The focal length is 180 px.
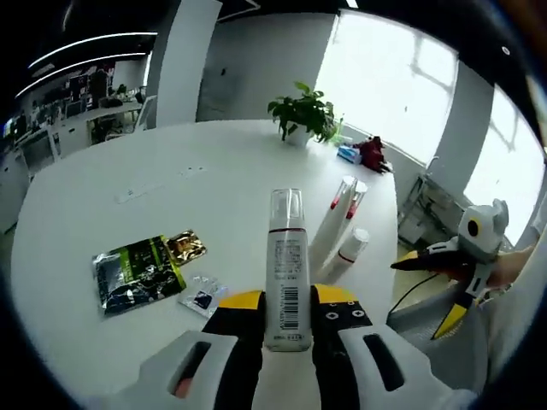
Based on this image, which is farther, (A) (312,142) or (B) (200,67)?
(B) (200,67)

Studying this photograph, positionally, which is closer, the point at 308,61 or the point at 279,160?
the point at 279,160

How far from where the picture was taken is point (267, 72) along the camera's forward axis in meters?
2.227

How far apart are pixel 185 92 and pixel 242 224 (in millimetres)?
2799

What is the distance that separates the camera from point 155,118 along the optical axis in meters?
1.957

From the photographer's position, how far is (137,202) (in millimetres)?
324

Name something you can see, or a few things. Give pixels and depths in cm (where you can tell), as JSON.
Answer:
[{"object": "table", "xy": [102, 213]}, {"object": "bottle", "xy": [285, 266], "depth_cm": 10.7}]

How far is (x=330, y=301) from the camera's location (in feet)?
0.265

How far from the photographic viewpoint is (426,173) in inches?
62.66

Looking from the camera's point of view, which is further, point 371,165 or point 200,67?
point 200,67

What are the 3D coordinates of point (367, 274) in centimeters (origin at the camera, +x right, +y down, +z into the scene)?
(19.0, 14.6, 32.4)

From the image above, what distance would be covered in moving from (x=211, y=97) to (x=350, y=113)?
8.238 feet

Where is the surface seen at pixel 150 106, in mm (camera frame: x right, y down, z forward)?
(-1240, -967, 1257)

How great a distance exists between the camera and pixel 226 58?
238.1cm

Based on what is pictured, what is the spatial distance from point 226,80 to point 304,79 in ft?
4.771

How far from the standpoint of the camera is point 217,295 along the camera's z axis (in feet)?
0.750

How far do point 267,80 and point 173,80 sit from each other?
142.4 cm

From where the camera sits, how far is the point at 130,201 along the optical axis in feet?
1.047
